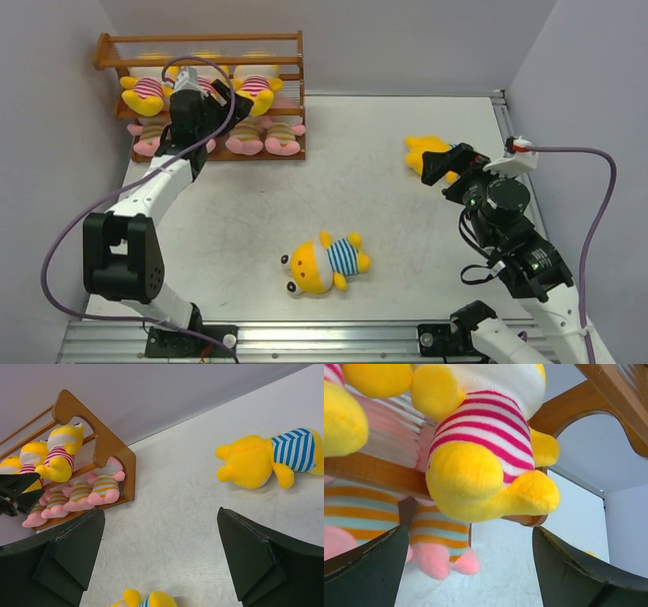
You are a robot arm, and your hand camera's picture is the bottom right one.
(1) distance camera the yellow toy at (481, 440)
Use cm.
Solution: 16.0cm
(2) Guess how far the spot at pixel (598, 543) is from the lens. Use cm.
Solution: 74.2cm
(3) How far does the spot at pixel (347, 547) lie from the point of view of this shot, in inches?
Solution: 8.3in
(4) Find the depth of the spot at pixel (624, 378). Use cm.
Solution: 17.6cm
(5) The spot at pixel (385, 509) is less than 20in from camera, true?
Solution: Yes
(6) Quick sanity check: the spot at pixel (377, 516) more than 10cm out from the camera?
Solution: Yes
